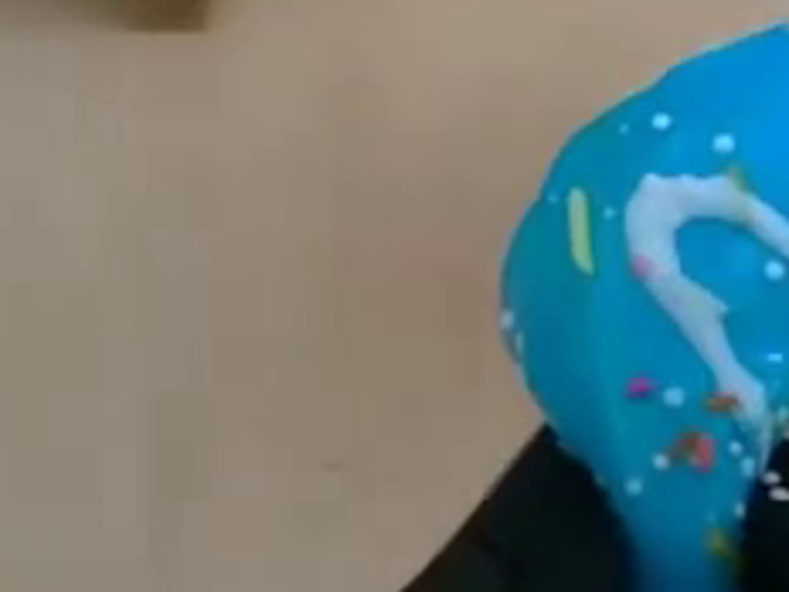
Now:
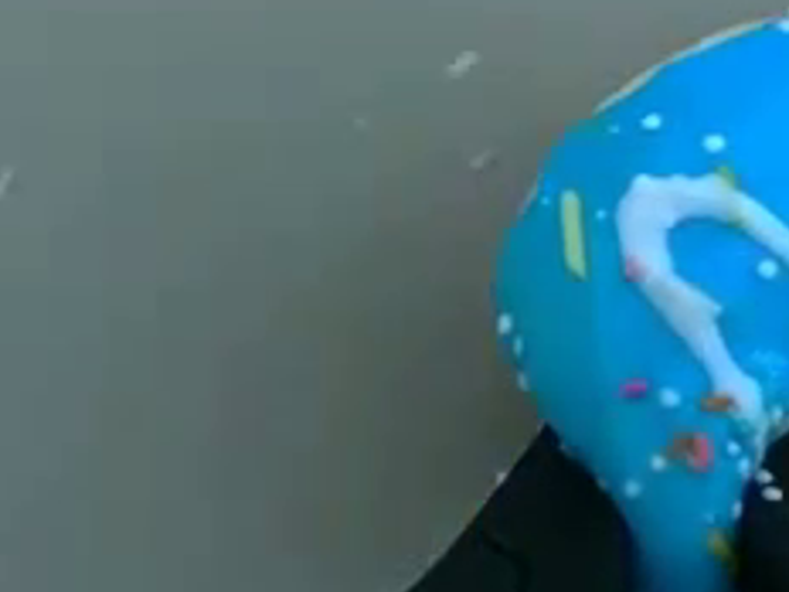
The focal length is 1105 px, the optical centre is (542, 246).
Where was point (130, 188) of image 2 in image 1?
out of view
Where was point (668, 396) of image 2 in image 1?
moved
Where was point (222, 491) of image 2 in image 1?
out of view
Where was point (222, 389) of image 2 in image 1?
out of view
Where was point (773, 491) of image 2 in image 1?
on the gripper
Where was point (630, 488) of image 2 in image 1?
on the gripper
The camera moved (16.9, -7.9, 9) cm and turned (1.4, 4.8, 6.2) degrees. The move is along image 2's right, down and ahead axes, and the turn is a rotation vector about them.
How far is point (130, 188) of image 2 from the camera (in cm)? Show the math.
Same point in image 1: out of view, so can't triangulate
Depth by eye ~ 10.5 cm
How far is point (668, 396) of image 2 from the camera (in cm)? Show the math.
Same point in image 1: it moved, so can't triangulate
Depth by eye ~ 7.8 cm
